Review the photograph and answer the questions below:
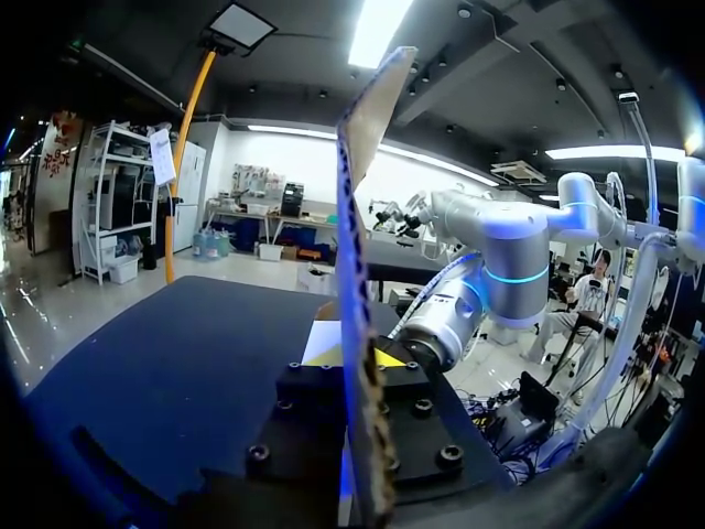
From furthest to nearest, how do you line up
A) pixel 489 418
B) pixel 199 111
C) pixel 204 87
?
pixel 199 111 > pixel 204 87 > pixel 489 418

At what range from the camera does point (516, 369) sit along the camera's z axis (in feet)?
5.079

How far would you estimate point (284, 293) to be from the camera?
65.4 centimetres

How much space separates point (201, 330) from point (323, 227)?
4.067m

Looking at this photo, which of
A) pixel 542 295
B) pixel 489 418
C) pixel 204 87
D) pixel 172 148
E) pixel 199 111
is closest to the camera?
pixel 542 295

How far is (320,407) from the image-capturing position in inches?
2.96

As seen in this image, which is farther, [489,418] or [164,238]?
[164,238]

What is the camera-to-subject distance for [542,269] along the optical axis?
0.262 meters

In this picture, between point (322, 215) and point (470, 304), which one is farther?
point (322, 215)

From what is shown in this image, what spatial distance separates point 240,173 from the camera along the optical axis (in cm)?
420.4

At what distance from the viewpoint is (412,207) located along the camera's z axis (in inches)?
85.25

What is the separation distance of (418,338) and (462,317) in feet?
0.243

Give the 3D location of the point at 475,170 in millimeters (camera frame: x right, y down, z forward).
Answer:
(2743, -2001, 4495)

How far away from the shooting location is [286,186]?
4.095 meters

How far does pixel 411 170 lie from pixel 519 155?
8.158 feet

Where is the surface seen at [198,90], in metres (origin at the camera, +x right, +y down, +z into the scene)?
(-0.656, -0.708, 0.619)

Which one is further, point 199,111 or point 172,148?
point 199,111

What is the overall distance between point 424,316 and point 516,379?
1907mm

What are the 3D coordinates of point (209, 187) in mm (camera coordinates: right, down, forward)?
(-2863, -1401, 3823)

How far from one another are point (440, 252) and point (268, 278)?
7.234 ft

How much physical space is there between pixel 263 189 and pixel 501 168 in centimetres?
490.8

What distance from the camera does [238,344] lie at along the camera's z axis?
367mm

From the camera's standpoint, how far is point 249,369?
0.311m
